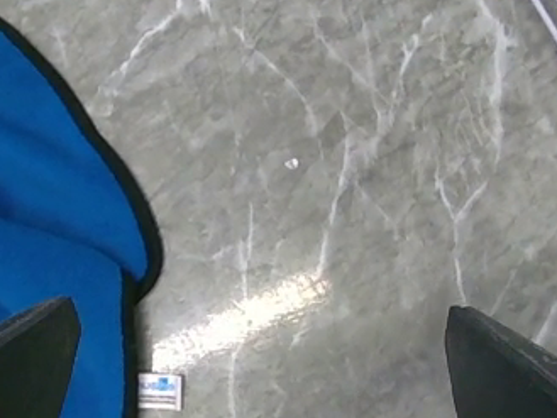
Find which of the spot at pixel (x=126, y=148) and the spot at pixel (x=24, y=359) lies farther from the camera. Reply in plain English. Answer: The spot at pixel (x=126, y=148) is more distant.
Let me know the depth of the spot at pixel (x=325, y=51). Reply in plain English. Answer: Approximately 0.405 meters.
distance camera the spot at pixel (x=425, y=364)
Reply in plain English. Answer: It's about 0.369 meters away.
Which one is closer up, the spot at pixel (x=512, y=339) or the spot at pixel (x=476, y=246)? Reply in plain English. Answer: The spot at pixel (x=512, y=339), it seems.
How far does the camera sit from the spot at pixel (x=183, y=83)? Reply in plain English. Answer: Close to 0.411 meters.
